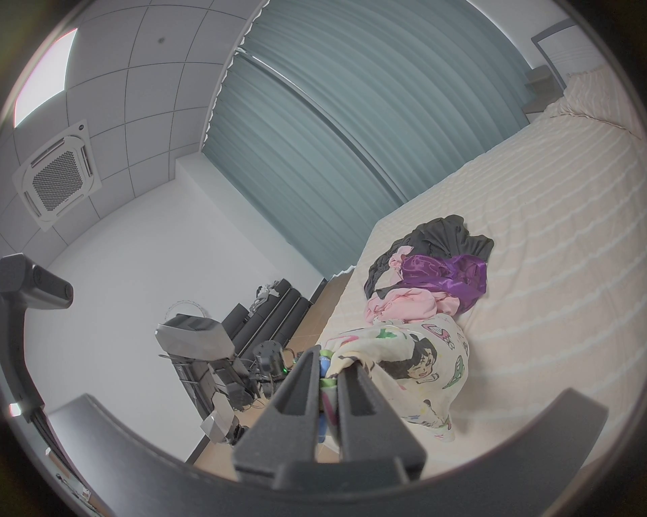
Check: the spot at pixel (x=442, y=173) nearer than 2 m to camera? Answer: Yes
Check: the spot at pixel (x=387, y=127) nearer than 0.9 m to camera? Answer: No
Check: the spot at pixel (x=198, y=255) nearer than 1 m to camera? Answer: No
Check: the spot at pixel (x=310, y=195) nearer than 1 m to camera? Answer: No
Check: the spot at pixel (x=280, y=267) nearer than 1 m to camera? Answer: No
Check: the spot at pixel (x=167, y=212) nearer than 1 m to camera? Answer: No
